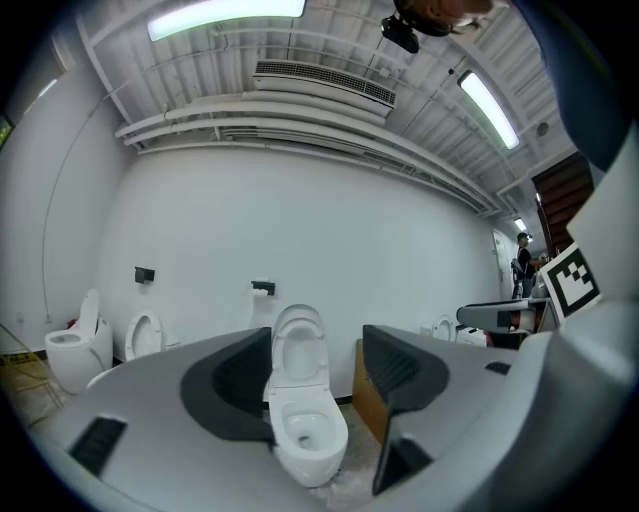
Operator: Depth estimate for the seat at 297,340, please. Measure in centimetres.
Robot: Roughly 90.4 centimetres from the viewpoint.
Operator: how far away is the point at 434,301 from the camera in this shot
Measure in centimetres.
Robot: 148.9 centimetres, roughly.
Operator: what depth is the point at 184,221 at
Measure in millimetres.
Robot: It's 1075 millimetres away.
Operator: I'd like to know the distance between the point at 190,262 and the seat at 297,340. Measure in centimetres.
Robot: Around 105.5 centimetres.
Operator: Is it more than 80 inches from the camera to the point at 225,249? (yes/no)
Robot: no
